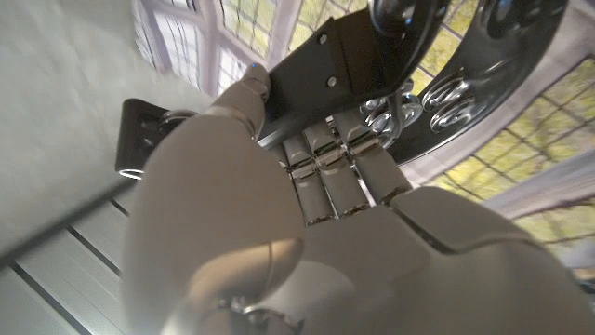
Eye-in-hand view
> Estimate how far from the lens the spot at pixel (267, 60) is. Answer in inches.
24.2 inches
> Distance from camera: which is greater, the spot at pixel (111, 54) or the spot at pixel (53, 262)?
The spot at pixel (53, 262)
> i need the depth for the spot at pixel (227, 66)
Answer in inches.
28.0 inches
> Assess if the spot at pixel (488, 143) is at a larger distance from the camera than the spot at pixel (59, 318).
No
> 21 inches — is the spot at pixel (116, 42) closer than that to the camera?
No
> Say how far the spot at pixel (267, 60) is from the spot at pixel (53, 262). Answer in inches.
57.0 inches
